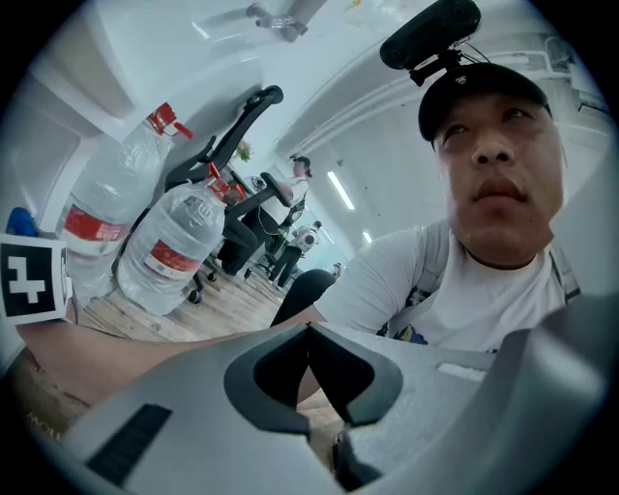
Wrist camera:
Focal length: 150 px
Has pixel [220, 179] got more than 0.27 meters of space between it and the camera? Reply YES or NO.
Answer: YES
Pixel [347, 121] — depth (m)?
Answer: 1.94 meters
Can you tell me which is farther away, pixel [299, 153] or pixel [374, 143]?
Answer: pixel [299, 153]
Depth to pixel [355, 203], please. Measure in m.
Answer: 4.14 meters
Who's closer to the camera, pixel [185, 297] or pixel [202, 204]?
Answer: pixel [202, 204]
